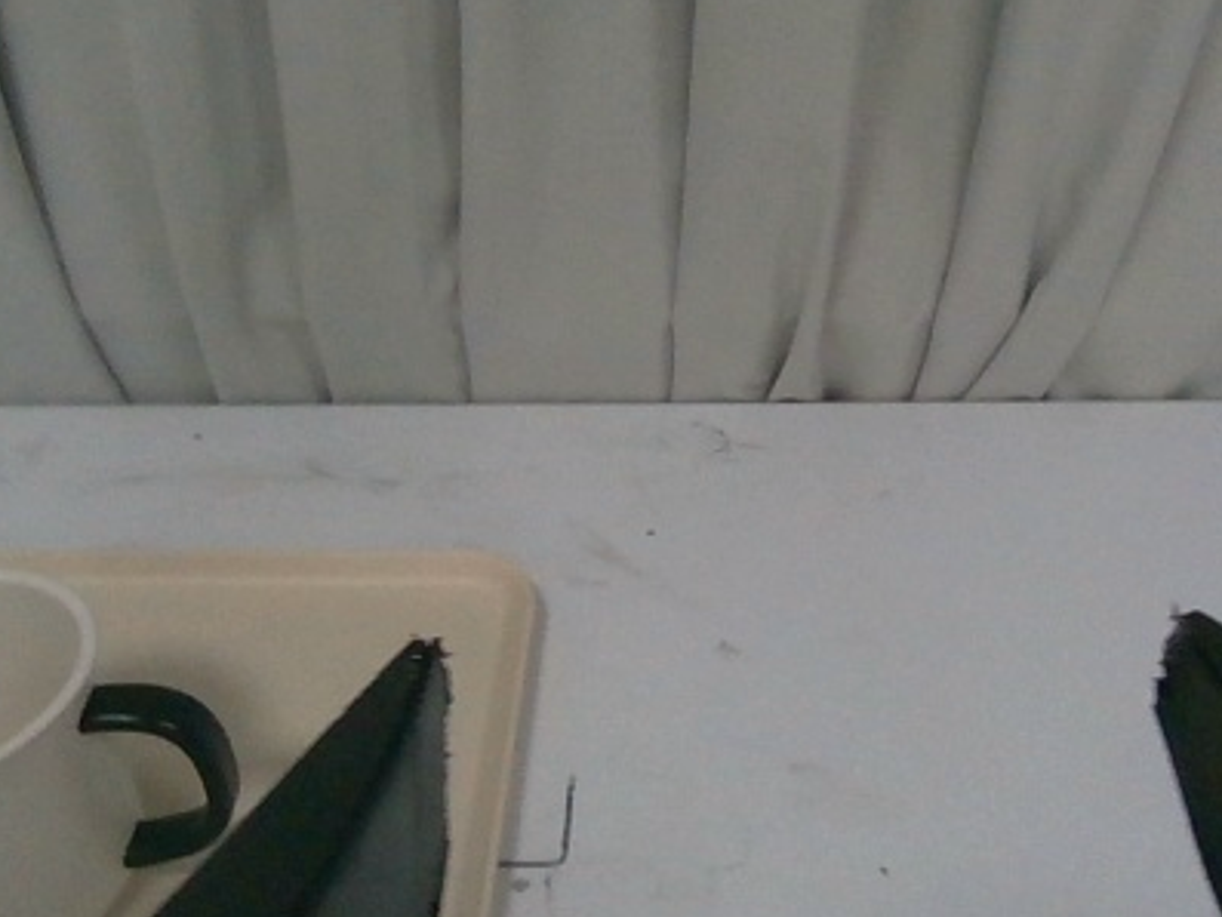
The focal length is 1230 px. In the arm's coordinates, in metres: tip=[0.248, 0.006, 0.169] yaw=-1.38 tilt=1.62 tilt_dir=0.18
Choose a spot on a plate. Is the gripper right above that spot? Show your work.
Plate: pixel (358, 629)
Spot straight below the gripper: below the picture
Gap right in the picture ≈ -0.128 m
Gap up in the picture ≈ 0.308 m
Picture right, in the arm's axes = (cos(yaw), sin(yaw)) = (cos(-1.38), sin(-1.38)) = (0.190, -0.982)
Picture up, in the arm's axes = (-sin(yaw), cos(yaw)) = (0.982, 0.190)
Move = gap right × picture right + gap up × picture up = -0.128 × (0.190, -0.982) + 0.308 × (0.982, 0.190) = (0.278, 0.184) m
New position = tip + move = (0.248, 0.006) + (0.278, 0.184) = (0.526, 0.190) m
Distance to move = √(0.278² + 0.184²) = 0.333 m
Lined up (within 0.02 m)? 0.333 ≥ 0.02, so no
